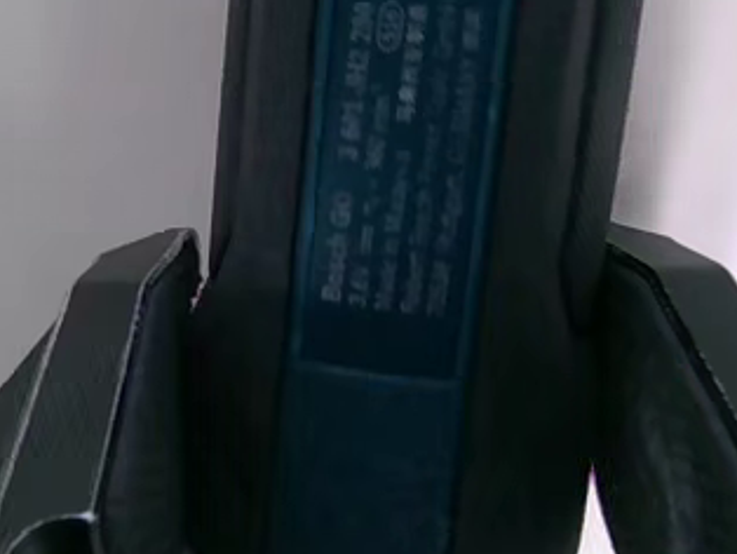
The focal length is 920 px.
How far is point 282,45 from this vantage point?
7.1cm

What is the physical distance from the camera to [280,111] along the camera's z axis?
0.072m

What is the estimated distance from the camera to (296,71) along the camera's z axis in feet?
0.232

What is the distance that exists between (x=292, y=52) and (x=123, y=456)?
0.033 m

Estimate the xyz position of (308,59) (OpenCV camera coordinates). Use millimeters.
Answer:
(-5, -17, 70)

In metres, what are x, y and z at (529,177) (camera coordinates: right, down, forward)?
(0.012, -0.008, 0.072)

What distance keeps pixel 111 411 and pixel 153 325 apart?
0.036ft

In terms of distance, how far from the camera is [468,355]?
0.074 meters

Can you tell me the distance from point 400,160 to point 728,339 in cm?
2.8

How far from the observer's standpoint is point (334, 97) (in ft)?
0.230

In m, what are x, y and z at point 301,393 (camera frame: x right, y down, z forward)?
(-0.006, 0.009, 0.076)

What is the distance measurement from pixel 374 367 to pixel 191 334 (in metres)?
0.018

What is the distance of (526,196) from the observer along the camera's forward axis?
0.072 m

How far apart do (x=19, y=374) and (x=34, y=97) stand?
5.6 cm

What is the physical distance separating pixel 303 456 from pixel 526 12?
4.0cm

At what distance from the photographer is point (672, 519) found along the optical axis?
0.073m

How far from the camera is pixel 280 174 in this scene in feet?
0.240

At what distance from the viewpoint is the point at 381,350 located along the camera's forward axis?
0.074 meters
